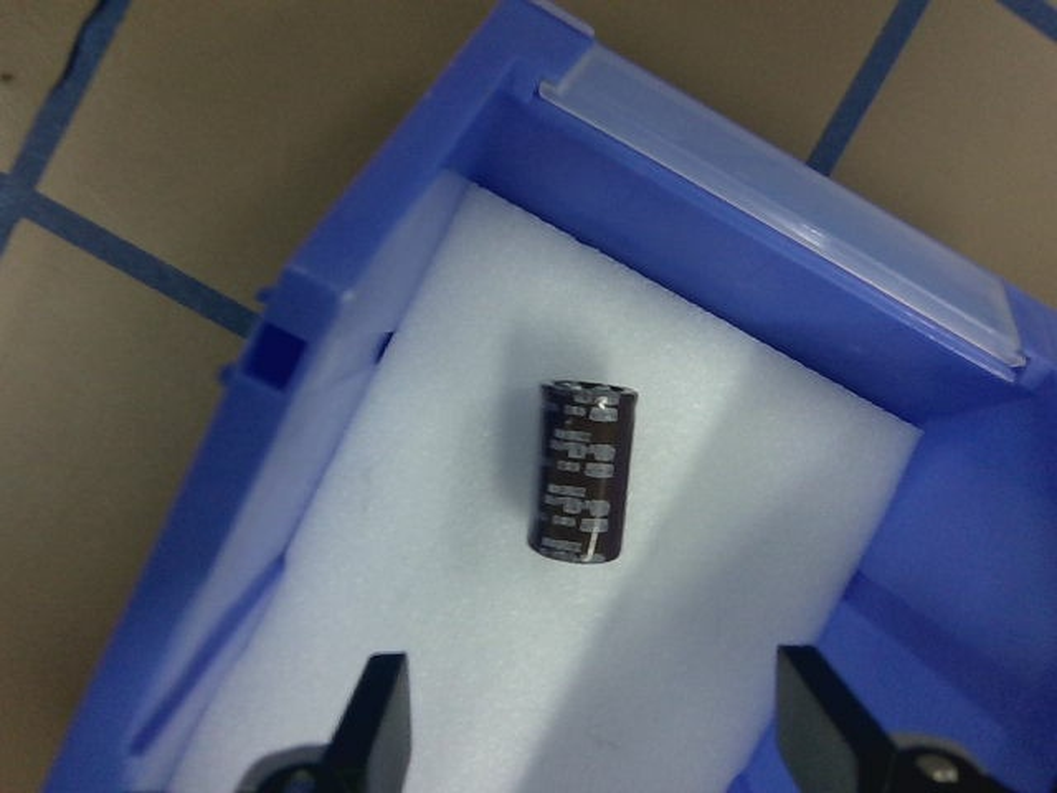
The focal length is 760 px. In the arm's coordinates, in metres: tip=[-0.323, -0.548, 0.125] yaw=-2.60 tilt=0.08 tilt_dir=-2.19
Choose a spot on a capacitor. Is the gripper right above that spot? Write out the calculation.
Capacitor: at (588, 417)
Where the gripper would land: (548, 558)
Offset right in the image ≈ 0.013 m
Offset up in the image ≈ 0.047 m
Image right, in the arm's axes = (cos(yaw), sin(yaw)) = (cos(-2.60), sin(-2.60)) = (-0.857, -0.516)
Image up, in the arm's axes = (-sin(yaw), cos(yaw)) = (0.516, -0.857)
Move = offset right × image right + offset up × image up = 0.013 × (-0.857, -0.516) + 0.047 × (0.516, -0.857) = (0.013, -0.047) m
New position = tip + move = (-0.323, -0.548) + (0.013, -0.047) = (-0.310, -0.595) m
Distance to move = √(0.013² + (-0.047)²) = 0.049 m
Lined up (within 0.02 m)? 0.049 ≥ 0.02, so no
